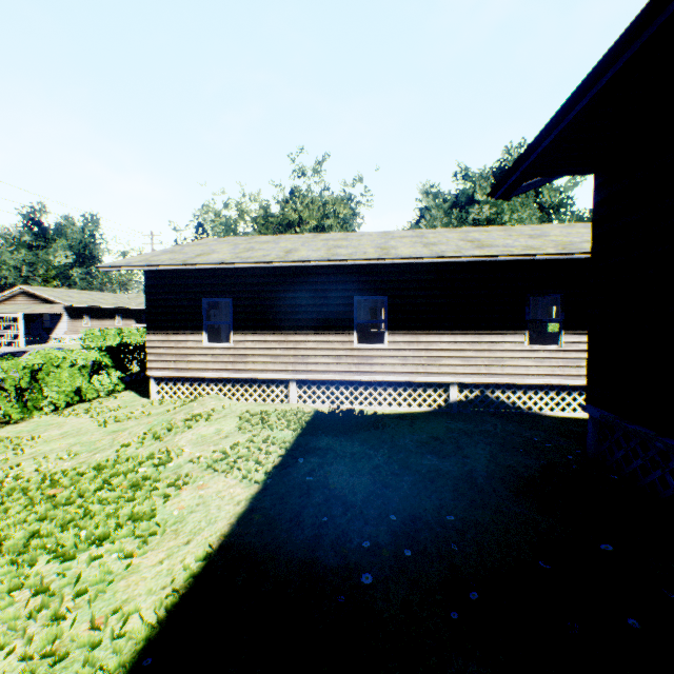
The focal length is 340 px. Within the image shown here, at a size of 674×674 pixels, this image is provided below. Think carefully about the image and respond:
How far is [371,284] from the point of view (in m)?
10.4

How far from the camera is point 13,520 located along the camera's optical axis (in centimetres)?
376

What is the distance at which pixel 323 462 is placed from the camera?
4902 mm

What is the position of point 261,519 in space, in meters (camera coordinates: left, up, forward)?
(0.79, -1.92, 3.54)

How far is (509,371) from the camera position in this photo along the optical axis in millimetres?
9945

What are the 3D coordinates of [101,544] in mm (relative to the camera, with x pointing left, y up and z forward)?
(2112, -1866, 3023)

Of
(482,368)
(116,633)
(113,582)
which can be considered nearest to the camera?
(116,633)

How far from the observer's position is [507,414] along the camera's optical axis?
32.8 ft

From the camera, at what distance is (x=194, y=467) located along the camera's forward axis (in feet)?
15.7

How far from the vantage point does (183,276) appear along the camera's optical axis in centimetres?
1118

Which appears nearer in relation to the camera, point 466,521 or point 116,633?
point 116,633

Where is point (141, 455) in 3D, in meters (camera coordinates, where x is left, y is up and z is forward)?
(3.04, -1.84, 5.24)

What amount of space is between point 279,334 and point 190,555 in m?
8.11

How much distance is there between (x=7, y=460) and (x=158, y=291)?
6305 millimetres

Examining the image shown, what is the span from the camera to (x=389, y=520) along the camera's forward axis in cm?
351

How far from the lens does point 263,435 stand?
597 cm

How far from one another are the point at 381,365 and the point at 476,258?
4064 mm

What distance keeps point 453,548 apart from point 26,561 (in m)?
3.77

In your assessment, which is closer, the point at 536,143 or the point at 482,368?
the point at 536,143

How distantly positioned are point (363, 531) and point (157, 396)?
420 inches

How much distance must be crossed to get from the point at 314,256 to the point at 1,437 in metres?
8.95

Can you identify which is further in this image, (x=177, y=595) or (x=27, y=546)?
(x=27, y=546)

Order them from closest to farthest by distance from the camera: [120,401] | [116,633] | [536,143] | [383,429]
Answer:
[116,633]
[536,143]
[383,429]
[120,401]
